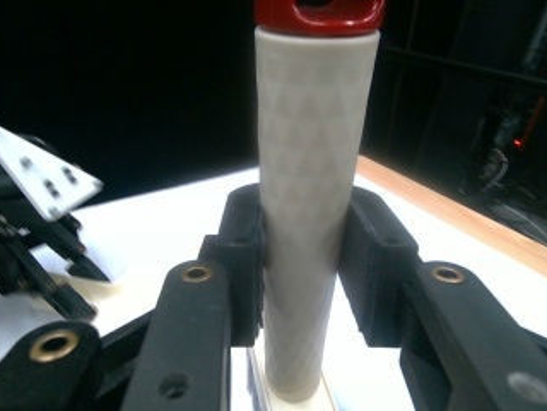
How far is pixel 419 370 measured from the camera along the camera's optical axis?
71mm

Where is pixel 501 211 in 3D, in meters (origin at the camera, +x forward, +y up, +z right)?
(1.857, -0.030, 1.142)

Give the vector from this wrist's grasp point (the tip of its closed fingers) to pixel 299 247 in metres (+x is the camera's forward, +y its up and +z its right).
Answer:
(-0.021, -0.004, -0.002)

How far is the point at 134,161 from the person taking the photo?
1.074 m

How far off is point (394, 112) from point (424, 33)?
29.0 cm

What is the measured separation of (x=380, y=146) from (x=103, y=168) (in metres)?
1.054

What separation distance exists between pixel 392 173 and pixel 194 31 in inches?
27.70

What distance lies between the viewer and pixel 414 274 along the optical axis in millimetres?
73

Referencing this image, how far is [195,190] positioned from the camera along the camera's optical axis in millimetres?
523

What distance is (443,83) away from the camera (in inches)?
53.36

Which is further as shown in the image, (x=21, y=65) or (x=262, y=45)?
(x=21, y=65)

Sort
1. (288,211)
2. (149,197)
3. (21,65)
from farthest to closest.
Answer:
(21,65) > (149,197) > (288,211)

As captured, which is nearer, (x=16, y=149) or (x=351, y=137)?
(x=351, y=137)

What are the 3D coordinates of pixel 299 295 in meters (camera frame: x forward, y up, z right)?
(0.101, -0.024, 0.007)

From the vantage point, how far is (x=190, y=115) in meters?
1.110

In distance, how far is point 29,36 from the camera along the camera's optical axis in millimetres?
828

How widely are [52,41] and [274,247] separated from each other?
997 mm

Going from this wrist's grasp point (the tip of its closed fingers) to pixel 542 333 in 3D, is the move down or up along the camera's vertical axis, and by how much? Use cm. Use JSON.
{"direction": "down", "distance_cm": 10.9}

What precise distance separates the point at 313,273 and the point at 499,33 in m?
1.561

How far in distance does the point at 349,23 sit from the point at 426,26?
1473mm

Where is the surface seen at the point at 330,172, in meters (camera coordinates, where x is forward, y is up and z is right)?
(0.081, 0.007, 0.012)

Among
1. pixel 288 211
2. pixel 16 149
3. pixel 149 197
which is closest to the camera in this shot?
pixel 288 211

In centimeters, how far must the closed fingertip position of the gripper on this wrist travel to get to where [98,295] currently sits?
28.8

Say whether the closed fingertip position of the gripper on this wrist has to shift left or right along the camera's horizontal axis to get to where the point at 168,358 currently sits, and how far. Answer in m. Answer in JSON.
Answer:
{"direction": "left", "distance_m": 0.023}

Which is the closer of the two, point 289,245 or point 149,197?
point 289,245

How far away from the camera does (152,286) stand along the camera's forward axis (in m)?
0.350

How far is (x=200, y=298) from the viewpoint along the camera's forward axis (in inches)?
2.51
